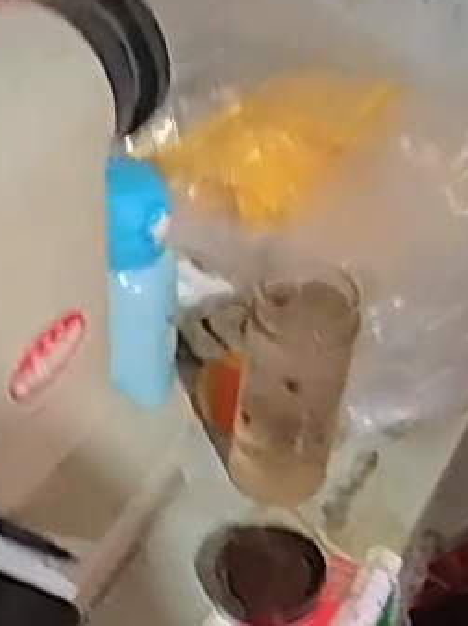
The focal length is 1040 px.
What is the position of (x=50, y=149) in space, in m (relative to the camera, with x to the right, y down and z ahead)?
(-0.090, -0.079, 0.523)

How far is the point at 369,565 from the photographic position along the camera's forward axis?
622 mm

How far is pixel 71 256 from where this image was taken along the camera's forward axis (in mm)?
553

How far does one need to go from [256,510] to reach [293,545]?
0.058 meters

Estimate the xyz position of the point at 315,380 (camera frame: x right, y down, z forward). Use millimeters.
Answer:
(46, 39, 597)

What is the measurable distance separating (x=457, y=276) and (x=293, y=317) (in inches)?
5.40

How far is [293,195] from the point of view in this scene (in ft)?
2.424

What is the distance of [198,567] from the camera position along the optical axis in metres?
0.612

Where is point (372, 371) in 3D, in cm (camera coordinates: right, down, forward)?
(8.7, 3.7, 65.6)

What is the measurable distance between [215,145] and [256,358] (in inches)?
7.79

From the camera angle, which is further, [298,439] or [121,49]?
[298,439]

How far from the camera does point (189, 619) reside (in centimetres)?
57.9

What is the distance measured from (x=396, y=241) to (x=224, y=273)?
0.418 feet

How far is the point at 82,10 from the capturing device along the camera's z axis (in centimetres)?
53.8

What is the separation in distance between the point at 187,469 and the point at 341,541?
4.34 inches

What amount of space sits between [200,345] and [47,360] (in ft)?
0.660

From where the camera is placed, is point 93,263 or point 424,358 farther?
point 424,358

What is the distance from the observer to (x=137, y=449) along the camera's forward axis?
0.641 m

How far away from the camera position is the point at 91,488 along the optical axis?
1.988 ft

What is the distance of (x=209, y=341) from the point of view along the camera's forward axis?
2.398 feet
